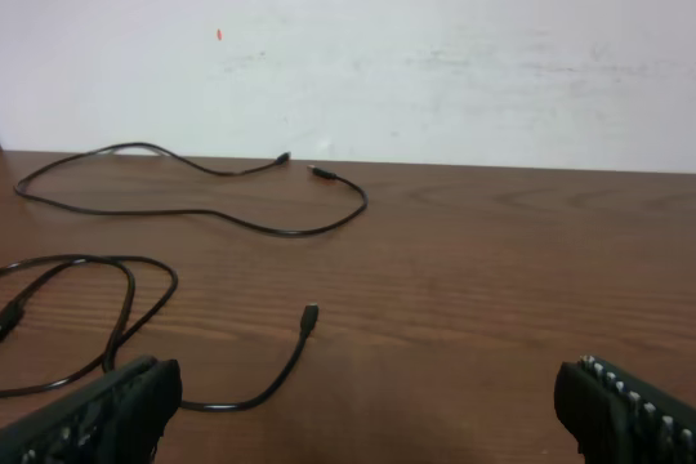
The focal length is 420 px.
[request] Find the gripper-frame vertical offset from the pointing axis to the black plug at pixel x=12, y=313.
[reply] Down 13.0 cm.
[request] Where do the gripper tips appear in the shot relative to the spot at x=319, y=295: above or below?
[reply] Below.
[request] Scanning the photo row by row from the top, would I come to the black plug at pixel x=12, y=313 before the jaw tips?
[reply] Yes.
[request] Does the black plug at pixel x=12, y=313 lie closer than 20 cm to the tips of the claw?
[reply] No.
